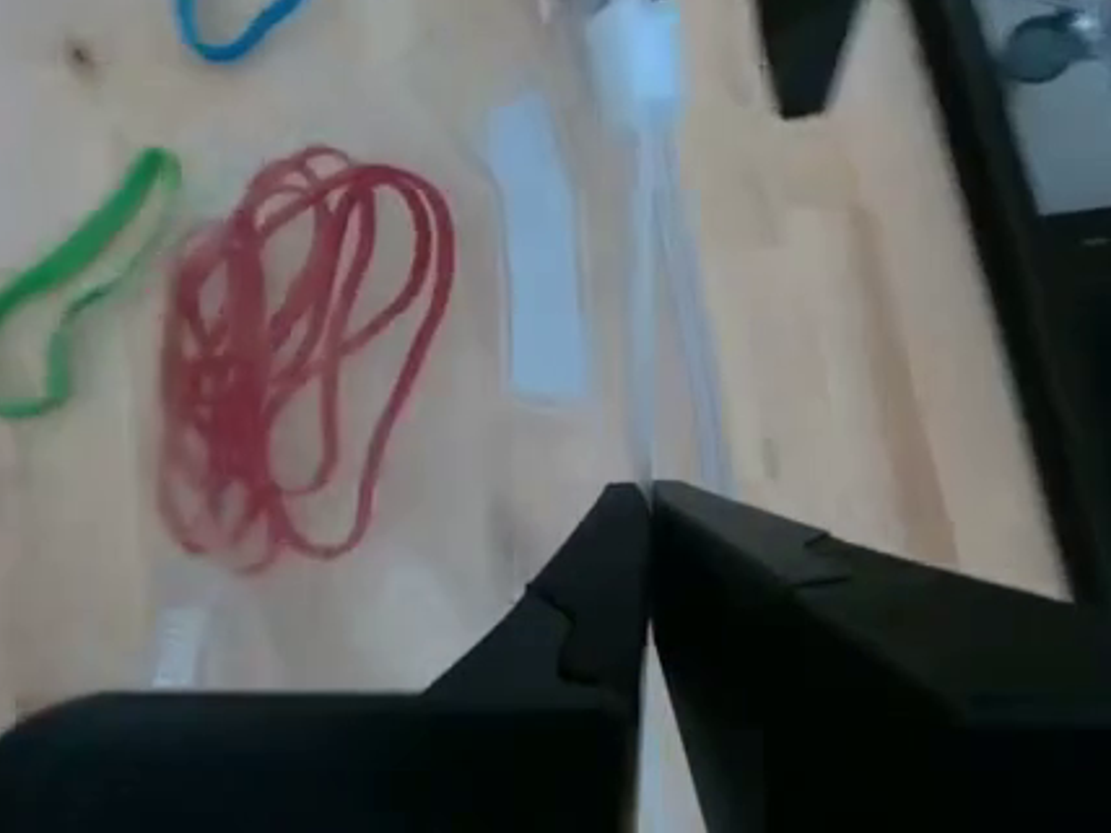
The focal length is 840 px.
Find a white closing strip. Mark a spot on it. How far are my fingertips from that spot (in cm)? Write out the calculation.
Where the fingertips would meet: pixel (640, 515), depth ≈ 10.9 cm
White closing strip: pixel (523, 154), depth ≈ 26.8 cm
Ahead = object depth − fingertip depth = 26.8 − 10.9 = 15.9 cm
Right of the fingertips ≈ -2.2 cm
Down from the fingertips ≈ -8.8 cm
Straight-line distance = √(ahead² + right² + down²) = √(15.9² + (-2.2)² + (-8.8)²) = 18.3 cm
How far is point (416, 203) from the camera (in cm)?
24.9
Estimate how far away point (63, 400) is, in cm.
20.0
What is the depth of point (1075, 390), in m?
0.329
